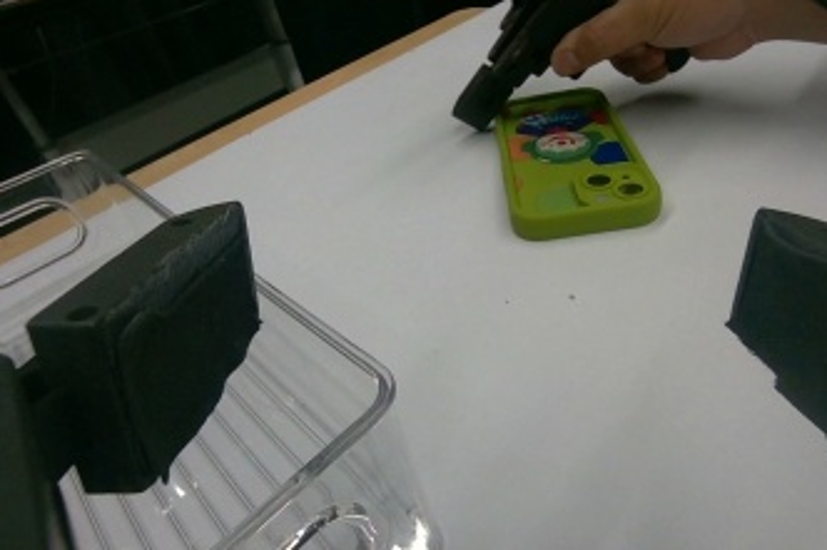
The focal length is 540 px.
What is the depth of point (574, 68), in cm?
31.3
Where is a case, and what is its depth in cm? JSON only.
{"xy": [295, 424], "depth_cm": 20.6}
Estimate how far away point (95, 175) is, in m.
0.276
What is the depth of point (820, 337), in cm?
7.5
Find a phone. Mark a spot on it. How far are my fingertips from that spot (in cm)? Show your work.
Where the fingertips would meet: at (503, 261), depth ≈ 11.2 cm
Phone: at (581, 187), depth ≈ 27.9 cm
Forward = object depth - fingertip depth = 27.9 - 11.2 = 16.7 cm
Right of the fingertips ≈ 5.5 cm
Down from the fingertips ≈ -3.5 cm
Distance = √(forward² + right² + down²) = √(16.7² + 5.5² + (-3.5)²) = 17.9 cm
